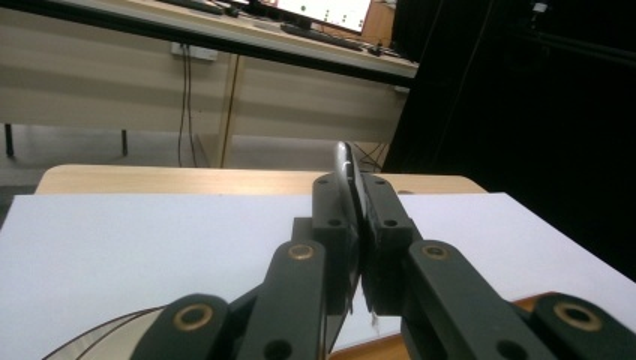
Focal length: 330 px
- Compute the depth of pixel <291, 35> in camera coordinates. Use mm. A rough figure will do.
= 1470
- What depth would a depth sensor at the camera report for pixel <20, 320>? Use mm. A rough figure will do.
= 229
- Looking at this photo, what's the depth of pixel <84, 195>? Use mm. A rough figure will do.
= 348
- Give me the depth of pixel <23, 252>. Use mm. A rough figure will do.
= 272
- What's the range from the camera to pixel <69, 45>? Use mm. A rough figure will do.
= 1050
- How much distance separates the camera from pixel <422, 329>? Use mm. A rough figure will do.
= 69
